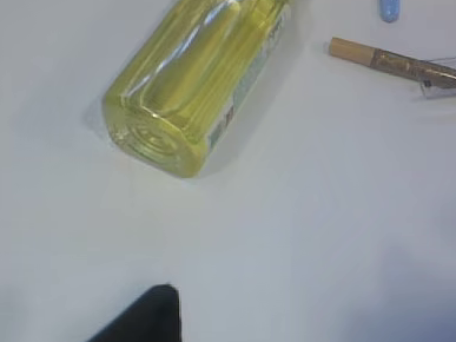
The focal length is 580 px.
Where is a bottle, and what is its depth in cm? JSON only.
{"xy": [180, 90], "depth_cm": 31.7}
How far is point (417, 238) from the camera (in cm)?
37.2
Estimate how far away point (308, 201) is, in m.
0.368
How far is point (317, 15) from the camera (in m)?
0.434
